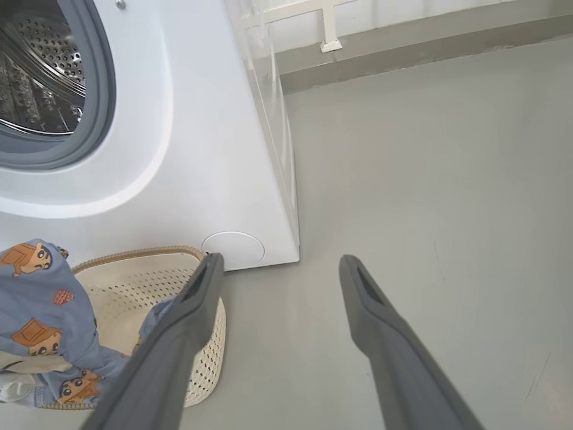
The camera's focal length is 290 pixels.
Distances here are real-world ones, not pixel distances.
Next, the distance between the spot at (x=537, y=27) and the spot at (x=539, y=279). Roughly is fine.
869 mm
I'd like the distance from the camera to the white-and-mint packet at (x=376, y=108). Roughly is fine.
The camera can't see the white-and-mint packet from here.
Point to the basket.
(x=146, y=286)
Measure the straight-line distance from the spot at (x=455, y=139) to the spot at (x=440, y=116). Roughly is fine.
104 mm
